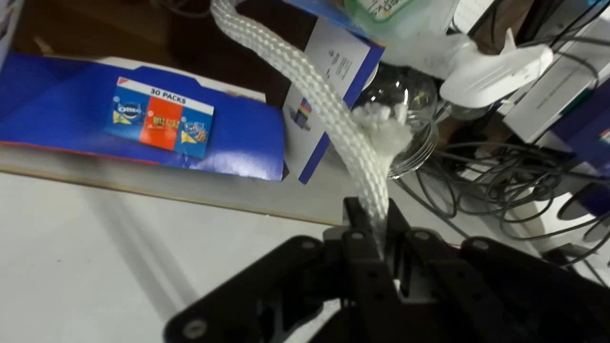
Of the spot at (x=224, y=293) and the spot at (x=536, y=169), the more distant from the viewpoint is the spot at (x=536, y=169).
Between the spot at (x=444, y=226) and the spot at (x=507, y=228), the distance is 294 millimeters.
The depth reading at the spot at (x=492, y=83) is 331 millimeters.
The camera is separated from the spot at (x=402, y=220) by 143 millimeters.
